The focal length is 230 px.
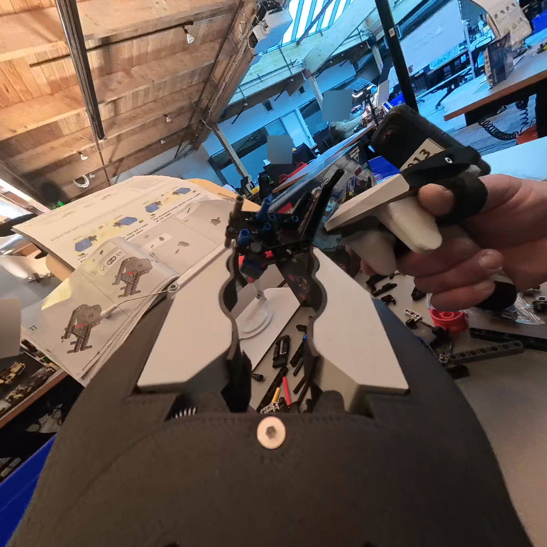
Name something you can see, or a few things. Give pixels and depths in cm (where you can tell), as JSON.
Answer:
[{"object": "grey table", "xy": [503, 414], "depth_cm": 17.4}, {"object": "open instruction booklet", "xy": [118, 251], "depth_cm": 33.9}, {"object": "lego box", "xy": [340, 177]}]

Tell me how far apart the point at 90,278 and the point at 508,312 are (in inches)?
19.67

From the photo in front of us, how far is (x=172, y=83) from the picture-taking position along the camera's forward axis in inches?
189.22

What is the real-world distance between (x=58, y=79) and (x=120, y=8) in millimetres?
1342

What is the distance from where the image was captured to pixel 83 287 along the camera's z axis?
320 millimetres

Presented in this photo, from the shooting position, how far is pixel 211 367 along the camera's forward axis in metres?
0.067

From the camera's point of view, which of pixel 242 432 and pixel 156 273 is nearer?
pixel 242 432

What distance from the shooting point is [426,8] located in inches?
154.20

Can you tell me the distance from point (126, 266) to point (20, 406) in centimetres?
159.1

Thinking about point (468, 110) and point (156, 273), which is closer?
point (156, 273)

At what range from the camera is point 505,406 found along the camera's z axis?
0.177 m

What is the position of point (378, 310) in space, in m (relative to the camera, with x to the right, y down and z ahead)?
(0.040, 0.014, 0.087)

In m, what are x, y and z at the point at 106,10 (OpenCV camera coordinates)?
(-1.911, -3.005, 2.621)

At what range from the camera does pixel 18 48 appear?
89.86 inches

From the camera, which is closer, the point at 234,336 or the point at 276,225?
the point at 234,336

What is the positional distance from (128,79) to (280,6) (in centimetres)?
267.1

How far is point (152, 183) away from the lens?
520 mm

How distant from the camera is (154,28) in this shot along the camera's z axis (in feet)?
11.088
